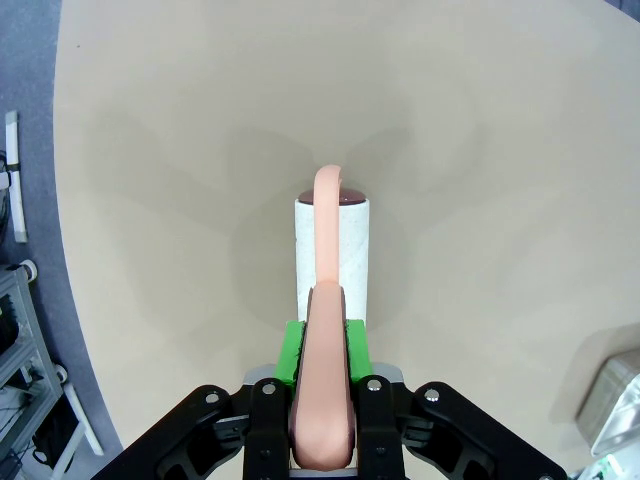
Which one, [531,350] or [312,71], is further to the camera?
[531,350]

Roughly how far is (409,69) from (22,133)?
4.761 feet

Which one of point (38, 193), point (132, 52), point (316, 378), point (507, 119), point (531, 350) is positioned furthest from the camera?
point (38, 193)

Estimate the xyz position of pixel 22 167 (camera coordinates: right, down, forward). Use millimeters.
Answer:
(-1139, -299, 1036)

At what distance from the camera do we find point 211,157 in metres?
0.22

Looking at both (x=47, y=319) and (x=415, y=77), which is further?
(x=47, y=319)

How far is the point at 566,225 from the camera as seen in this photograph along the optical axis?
250 mm

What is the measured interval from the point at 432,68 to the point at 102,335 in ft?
1.02

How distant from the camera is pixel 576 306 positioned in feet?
0.91

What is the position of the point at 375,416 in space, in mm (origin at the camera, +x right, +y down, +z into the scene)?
(16, 48, 93)

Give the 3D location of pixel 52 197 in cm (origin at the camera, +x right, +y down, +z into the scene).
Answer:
(-99.1, -17.8, 108.4)

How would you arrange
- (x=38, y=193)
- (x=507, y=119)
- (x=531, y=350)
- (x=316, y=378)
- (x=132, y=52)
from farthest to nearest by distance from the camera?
1. (x=38, y=193)
2. (x=531, y=350)
3. (x=507, y=119)
4. (x=132, y=52)
5. (x=316, y=378)

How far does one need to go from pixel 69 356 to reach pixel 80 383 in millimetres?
153

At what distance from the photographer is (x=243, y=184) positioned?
223mm

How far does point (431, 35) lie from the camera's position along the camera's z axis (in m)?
0.20

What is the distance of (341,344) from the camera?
12.8 cm

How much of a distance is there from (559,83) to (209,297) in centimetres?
30.6

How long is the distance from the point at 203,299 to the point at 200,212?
6.2cm

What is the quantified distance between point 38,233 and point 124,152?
1.33m

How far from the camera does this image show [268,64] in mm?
201

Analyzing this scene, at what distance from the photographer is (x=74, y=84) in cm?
19.0

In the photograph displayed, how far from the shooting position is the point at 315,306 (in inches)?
5.88
